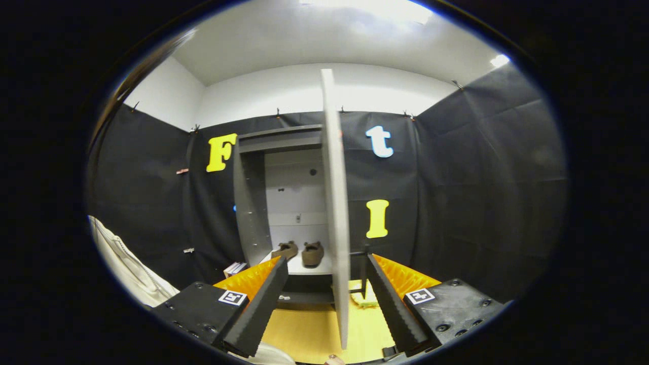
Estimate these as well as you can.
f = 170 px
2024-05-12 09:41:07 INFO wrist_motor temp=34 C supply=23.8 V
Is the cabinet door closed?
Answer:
No, it's open.
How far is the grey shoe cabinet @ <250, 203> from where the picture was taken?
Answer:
roughly 25.3 in
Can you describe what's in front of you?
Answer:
I see a grey cabinet with its door open and a pair of brown shoes inside. Black sheets cover the walls around it, with colourful letters stuck on them. My two gripper jaws, with orange parts and printed markers, reach in from the bottom of the view.
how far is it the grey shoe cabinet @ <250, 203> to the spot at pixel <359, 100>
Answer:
roughly 43.9 in
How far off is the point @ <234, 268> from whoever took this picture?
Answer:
roughly 25.4 in
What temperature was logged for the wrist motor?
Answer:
34 C
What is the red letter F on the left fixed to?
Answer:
The F is yellow, and it's on the black wall covering.
